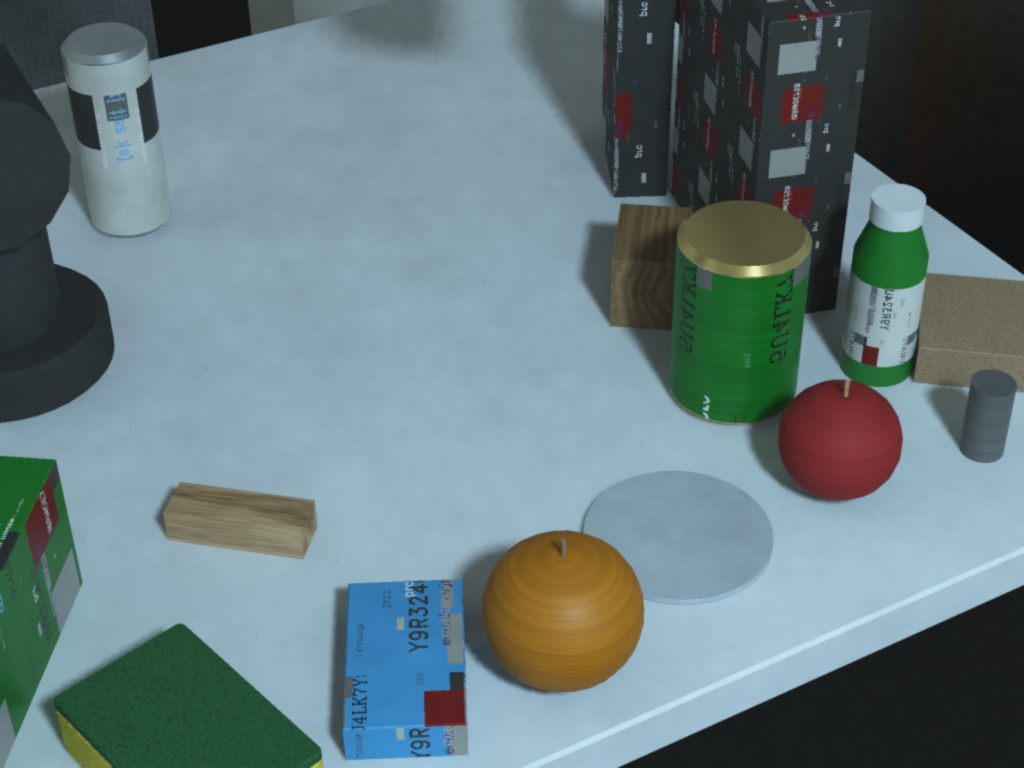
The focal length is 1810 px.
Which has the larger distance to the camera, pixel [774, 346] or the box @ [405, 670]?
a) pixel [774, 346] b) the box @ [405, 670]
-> a
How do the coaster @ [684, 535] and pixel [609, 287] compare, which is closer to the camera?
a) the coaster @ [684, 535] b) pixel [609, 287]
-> a
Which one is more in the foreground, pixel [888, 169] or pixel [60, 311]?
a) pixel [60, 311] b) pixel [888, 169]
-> a
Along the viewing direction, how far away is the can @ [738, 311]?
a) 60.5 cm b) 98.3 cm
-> b
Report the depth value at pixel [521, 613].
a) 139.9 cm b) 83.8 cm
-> b
